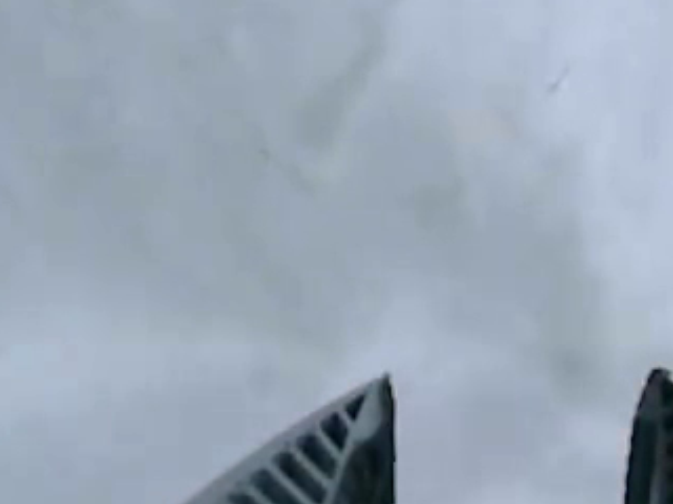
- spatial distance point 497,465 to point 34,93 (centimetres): 8.0
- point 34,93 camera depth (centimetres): 12.7
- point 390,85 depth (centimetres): 12.2
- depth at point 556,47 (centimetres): 11.9
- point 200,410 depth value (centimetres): 13.6
